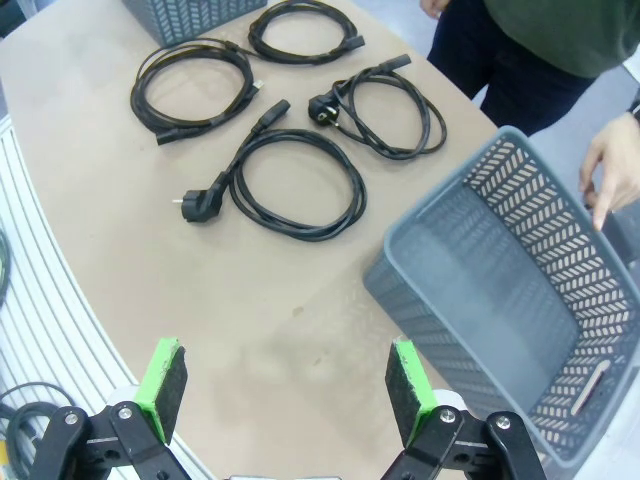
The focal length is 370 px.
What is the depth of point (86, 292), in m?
0.366
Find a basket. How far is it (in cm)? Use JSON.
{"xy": [496, 275], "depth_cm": 42.3}
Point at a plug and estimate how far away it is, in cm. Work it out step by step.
Position in the image: (201, 204)
Endpoints: (182, 214), (225, 190)
Apparent size = √((225 - 182)² + (214 - 190)²) = 49 px
Actual size ≈ 5.4 cm
Depth = focal length × actual size / apparent size = 370 × 5.4 / 49 = 40.8 cm
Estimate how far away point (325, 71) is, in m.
0.486
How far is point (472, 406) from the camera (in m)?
0.357
